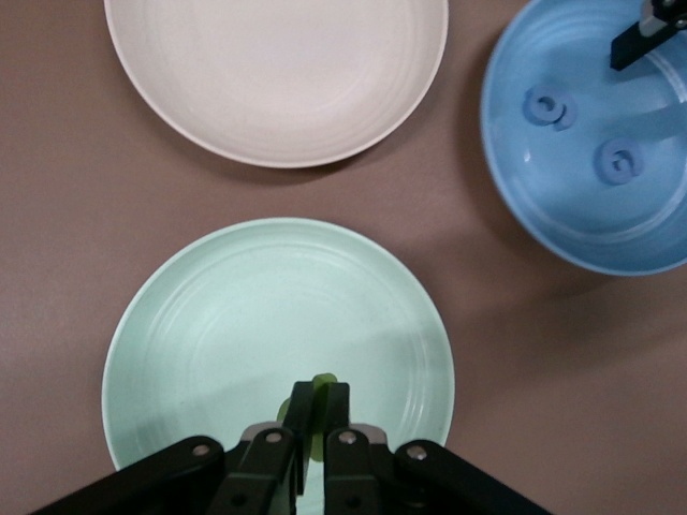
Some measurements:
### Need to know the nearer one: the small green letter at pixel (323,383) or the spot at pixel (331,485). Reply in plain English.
It looks like the spot at pixel (331,485) is nearer.

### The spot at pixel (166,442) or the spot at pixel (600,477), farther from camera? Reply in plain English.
the spot at pixel (600,477)

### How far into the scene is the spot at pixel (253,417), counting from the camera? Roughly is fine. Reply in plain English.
25 cm, roughly.

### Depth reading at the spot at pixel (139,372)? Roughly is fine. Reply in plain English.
23 cm, roughly.

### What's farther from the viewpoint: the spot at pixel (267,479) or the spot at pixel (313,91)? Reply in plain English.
Probably the spot at pixel (313,91).

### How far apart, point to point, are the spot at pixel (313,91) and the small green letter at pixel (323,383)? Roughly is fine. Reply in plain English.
approx 19 cm

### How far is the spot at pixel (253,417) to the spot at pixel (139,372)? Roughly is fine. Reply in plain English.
~7 cm

